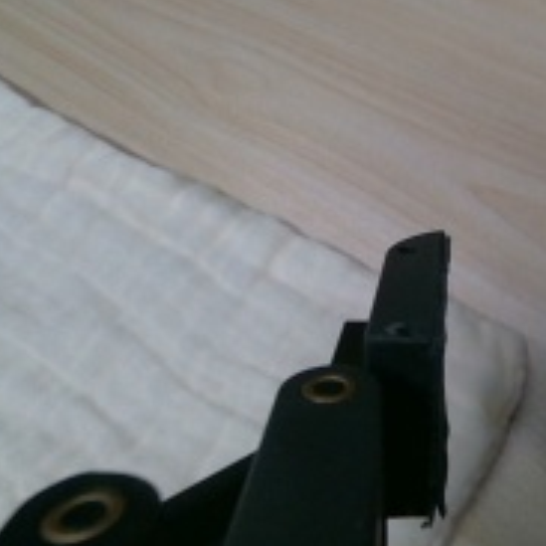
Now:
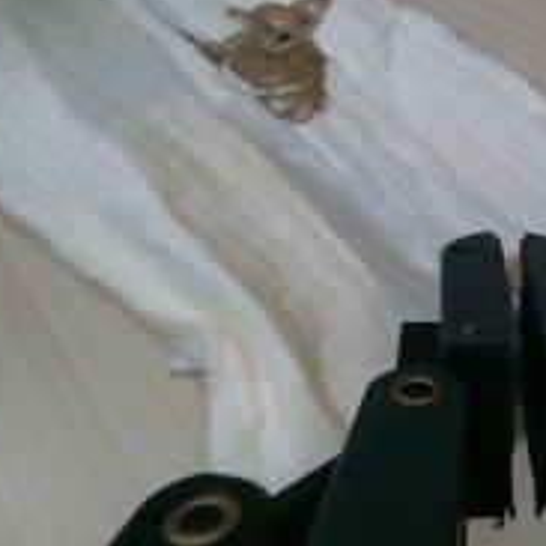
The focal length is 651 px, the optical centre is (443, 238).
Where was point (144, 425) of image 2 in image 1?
out of view
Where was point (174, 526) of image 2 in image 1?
on the gripper
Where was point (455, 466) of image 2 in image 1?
on the gripper
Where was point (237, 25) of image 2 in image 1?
out of view
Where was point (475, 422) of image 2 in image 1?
on the gripper
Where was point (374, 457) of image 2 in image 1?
on the gripper
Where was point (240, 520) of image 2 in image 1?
on the gripper
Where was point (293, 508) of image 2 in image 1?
on the gripper
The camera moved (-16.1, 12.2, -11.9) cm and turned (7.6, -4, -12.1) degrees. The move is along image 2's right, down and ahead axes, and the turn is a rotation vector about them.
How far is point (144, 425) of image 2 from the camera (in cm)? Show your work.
In image 1: out of view, so can't triangulate
Estimated depth ≈ 16.0 cm
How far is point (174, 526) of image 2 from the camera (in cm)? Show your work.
In image 1: it moves with the camera, so can't triangulate
Estimated depth ≈ 5.5 cm
